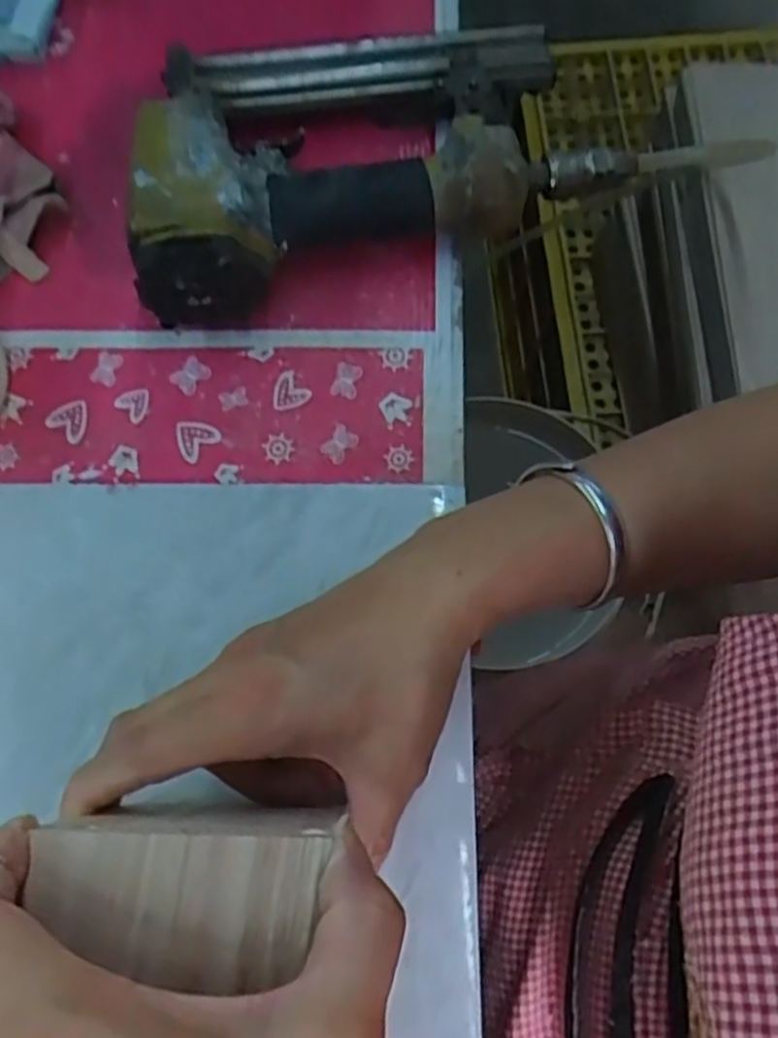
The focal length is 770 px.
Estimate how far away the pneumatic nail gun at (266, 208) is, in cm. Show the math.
Edges: (127, 196), (633, 168)
Real size ≈ 26.3 cm
Size in the image = √((633 − 127)² + (196 − 168)²) = 507 px
Distance = focal length × real size / size in the image = 770 × 26.3 / 507 = 39.9 cm
